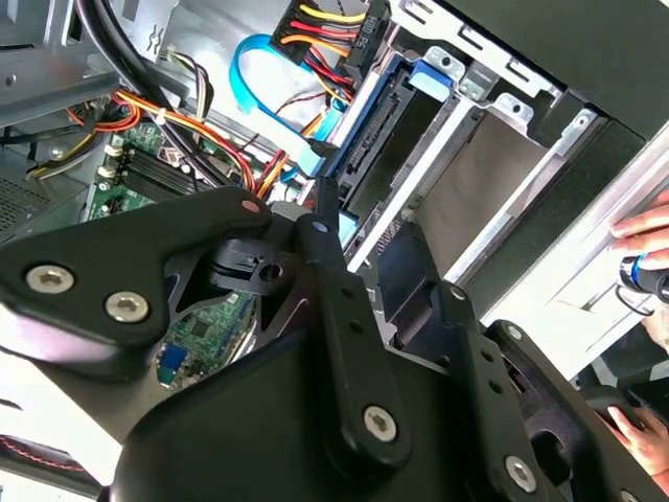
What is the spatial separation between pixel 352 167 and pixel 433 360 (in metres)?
0.108

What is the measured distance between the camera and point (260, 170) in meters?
0.348

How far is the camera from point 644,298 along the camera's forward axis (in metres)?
0.394

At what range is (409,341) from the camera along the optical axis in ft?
0.412

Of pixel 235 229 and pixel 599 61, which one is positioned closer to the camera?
pixel 235 229

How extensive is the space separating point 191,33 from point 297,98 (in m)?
0.089

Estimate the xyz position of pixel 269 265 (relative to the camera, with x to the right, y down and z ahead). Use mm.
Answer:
(-17, 4, 110)

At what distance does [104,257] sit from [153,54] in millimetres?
230

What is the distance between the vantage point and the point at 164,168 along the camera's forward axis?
1.091 ft

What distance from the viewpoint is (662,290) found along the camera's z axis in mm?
337

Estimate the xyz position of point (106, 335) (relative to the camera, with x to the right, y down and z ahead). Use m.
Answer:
(-0.035, 0.013, 0.062)

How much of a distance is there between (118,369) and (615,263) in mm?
433

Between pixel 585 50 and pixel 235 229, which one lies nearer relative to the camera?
pixel 235 229

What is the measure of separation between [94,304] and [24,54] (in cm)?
19.5

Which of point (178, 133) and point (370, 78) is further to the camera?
point (178, 133)

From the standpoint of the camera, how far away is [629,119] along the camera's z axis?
0.505 feet

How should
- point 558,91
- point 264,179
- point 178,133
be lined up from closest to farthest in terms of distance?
1. point 558,91
2. point 178,133
3. point 264,179

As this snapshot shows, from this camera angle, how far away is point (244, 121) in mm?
333

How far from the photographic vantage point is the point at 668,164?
0.337 meters

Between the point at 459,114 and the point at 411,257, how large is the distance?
0.247ft

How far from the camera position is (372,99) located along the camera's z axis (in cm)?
18.1

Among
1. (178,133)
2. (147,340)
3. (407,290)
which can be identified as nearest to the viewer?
(147,340)

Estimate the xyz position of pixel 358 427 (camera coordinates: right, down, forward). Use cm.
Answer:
(0.4, 2.7, 6.2)
